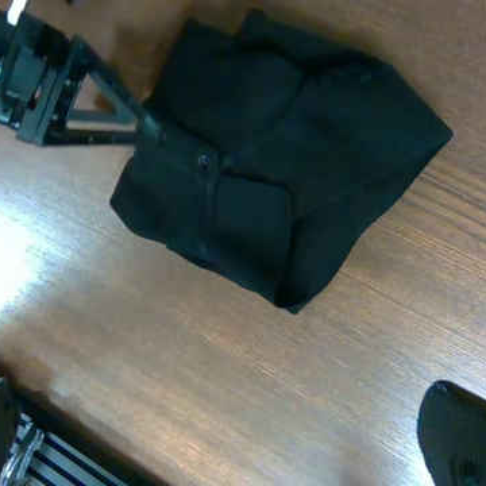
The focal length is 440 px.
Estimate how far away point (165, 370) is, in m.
0.39
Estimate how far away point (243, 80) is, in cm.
32.3
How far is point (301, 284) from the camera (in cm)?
33.7
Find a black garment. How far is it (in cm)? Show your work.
Location: (303, 137)
Edge pixels: (153, 93), (385, 211)
Apparent span = sqrt((385 - 153)**2 + (211 - 93)**2) = 260 px
Physical span ~ 20.0 cm
Depth = focal length * physical span / apparent span = 440 * 20.0 / 260 = 33.8 cm
